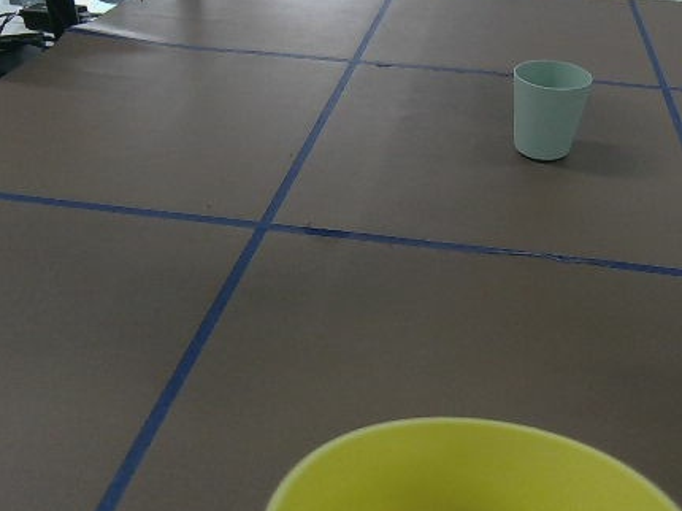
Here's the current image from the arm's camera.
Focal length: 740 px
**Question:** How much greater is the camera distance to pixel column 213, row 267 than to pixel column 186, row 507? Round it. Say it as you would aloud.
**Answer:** Seven inches

